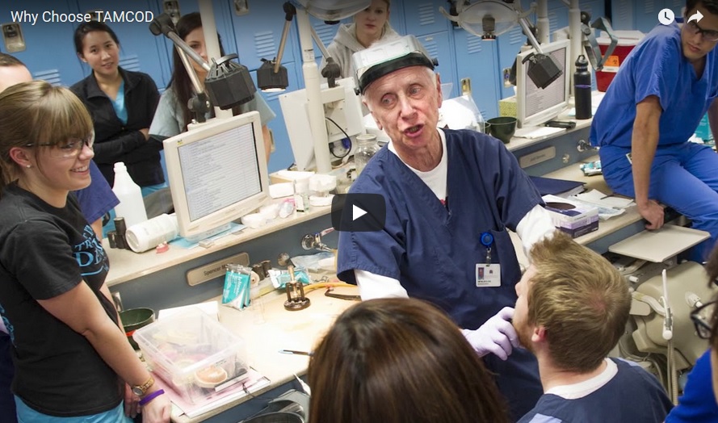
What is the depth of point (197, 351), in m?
1.867
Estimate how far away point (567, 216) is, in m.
2.631
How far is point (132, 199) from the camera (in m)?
2.404
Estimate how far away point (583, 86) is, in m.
3.459
